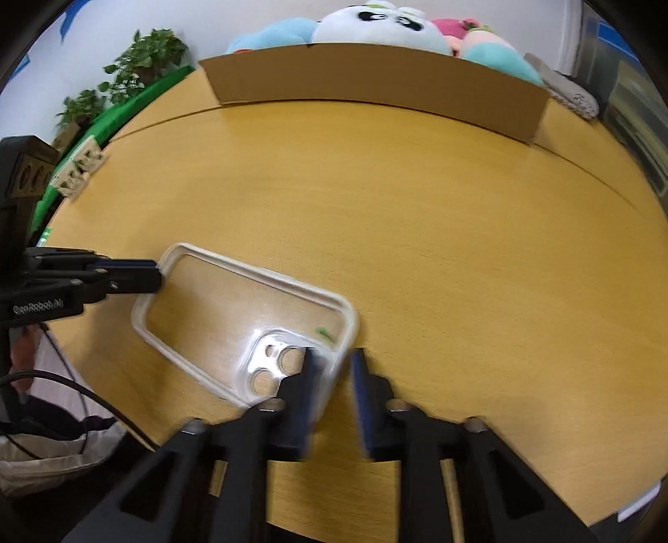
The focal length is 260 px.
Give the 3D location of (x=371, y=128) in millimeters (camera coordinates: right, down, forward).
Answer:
(38, -149, 204)

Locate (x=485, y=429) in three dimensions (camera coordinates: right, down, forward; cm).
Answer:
(5.0, 4.6, 6.2)

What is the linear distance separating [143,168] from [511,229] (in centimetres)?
39.6

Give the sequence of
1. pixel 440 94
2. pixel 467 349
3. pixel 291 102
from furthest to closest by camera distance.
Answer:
pixel 291 102, pixel 440 94, pixel 467 349

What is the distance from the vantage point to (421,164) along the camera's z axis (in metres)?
0.176

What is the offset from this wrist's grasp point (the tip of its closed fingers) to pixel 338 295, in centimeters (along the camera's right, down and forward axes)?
(0.3, -3.3, 0.5)

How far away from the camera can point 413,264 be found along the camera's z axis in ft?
0.465

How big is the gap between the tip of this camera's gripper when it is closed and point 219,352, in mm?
64

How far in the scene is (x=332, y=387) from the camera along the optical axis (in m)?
0.118

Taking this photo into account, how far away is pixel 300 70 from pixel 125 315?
29.3 cm

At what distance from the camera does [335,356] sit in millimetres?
122

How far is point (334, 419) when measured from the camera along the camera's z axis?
11.2 centimetres

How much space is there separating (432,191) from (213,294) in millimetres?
163

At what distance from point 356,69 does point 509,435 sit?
1.060 feet

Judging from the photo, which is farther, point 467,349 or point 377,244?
point 377,244

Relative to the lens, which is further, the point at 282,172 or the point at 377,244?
the point at 282,172

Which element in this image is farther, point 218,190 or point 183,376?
point 218,190

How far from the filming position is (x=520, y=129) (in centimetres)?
17.7

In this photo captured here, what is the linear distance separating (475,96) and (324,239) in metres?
0.220

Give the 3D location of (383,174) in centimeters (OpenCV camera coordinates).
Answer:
(3.9, -8.4, 17.5)

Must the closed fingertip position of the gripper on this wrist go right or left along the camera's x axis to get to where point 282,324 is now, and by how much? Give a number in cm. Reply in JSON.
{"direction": "left", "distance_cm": 2.7}

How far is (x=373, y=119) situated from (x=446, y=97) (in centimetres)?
8.4

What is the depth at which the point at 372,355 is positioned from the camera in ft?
0.407

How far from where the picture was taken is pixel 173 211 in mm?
187

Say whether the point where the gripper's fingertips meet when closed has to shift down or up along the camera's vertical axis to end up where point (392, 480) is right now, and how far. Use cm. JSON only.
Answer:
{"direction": "down", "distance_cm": 5.5}

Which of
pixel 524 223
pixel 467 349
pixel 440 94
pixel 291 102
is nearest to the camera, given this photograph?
pixel 467 349

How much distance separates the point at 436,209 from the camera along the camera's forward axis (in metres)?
0.156
